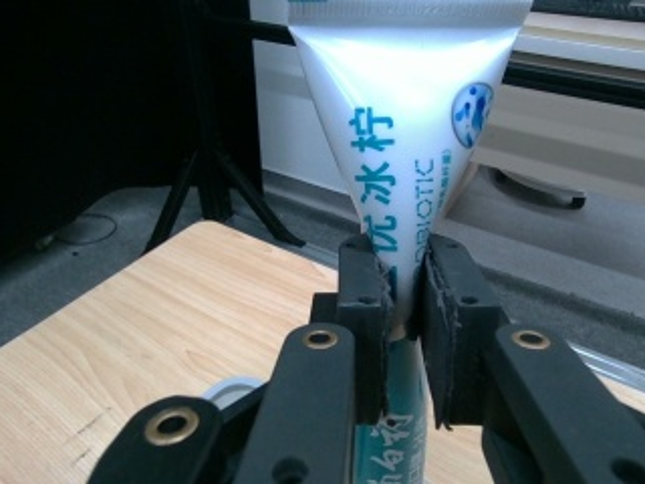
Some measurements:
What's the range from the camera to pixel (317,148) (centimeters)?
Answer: 154.8 cm.
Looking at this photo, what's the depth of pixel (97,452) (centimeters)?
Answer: 37.0 cm.
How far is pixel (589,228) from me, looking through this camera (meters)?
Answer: 1.587 m.
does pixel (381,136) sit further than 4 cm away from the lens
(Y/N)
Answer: Y.
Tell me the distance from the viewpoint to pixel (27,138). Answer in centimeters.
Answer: 135.9 cm.
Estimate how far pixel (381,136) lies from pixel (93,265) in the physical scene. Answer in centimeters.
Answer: 165.5 cm.
